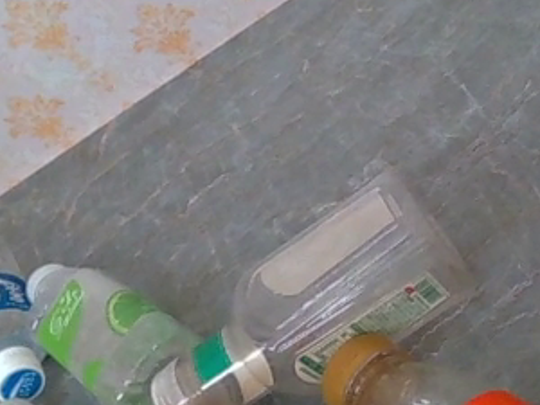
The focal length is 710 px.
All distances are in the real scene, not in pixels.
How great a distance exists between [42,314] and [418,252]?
9.49 inches

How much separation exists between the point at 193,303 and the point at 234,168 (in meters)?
0.101

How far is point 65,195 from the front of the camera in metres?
0.604

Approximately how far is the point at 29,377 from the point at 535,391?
1.005ft

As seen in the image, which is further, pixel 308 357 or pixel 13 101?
pixel 13 101

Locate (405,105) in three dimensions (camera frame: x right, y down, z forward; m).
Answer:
(0.083, -0.059, 0.422)

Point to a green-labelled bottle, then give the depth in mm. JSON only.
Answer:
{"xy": [107, 323], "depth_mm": 382}

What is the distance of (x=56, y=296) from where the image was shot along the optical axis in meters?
0.425

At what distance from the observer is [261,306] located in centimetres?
32.3

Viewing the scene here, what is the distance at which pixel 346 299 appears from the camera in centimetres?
30.4

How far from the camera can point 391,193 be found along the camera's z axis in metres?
0.314

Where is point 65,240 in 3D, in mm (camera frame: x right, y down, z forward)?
(-158, 30, 567)

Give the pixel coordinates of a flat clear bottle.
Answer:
(350, 272)

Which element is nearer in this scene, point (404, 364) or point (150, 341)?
point (404, 364)

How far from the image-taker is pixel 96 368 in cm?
37.0

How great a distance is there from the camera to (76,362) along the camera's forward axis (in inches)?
15.12

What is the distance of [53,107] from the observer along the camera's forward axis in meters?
0.622

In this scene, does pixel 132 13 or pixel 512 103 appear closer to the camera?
pixel 512 103

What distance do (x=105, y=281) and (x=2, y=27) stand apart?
0.258 meters
